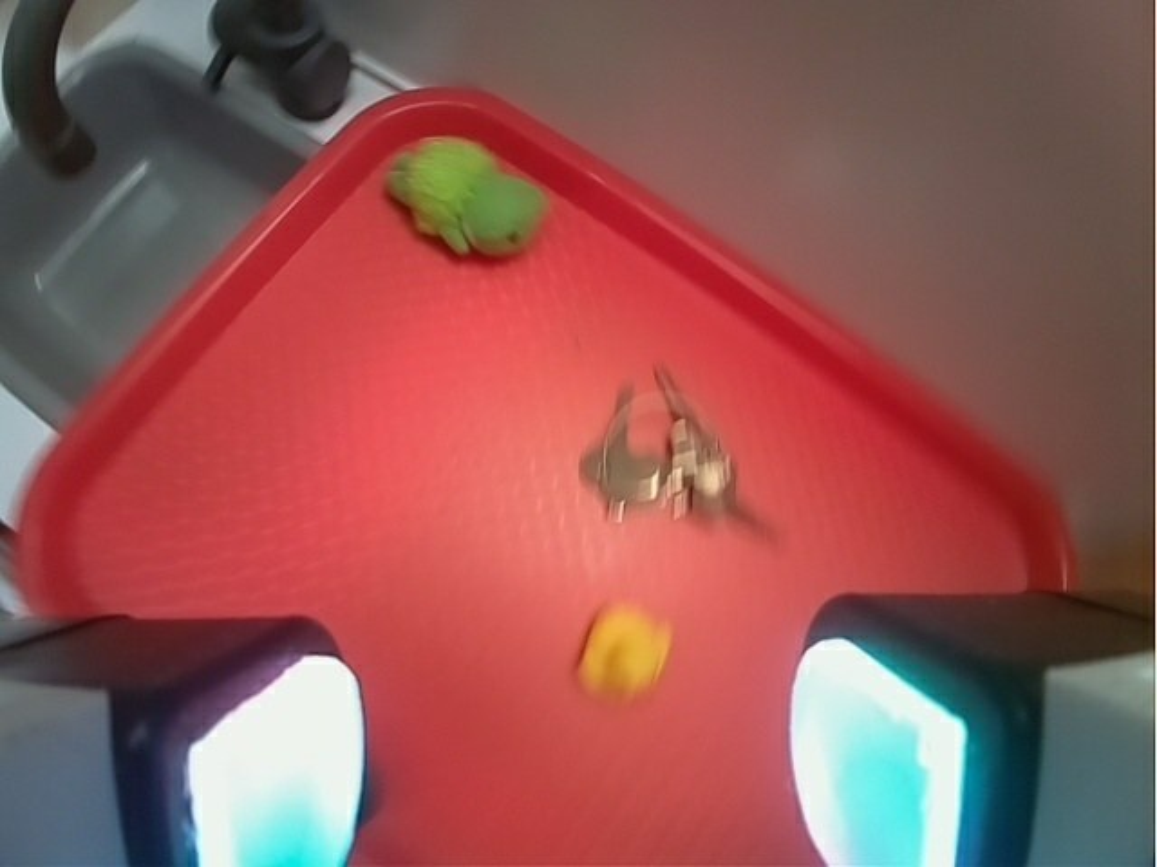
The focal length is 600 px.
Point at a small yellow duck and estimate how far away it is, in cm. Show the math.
Pixel: (628, 645)
Edge pixels: (611, 697), (639, 611)
Size in pixels = √((639 - 611)² + (697 - 611)²) = 90 px
True size ≈ 3.8 cm
Distance from the camera = focal length · true size / size in pixels = 600 · 3.8 / 90 = 25.3 cm
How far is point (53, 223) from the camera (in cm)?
29.7
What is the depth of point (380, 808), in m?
0.23
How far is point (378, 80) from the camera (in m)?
0.31
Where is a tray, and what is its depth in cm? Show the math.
Pixel: (344, 438)
Edge pixels: (372, 751), (754, 269)
Size in pixels = √((754 - 372)² + (751 - 269)²) = 615 px
True size ≈ 27.3 cm
Distance from the camera = focal length · true size / size in pixels = 600 · 27.3 / 615 = 26.6 cm
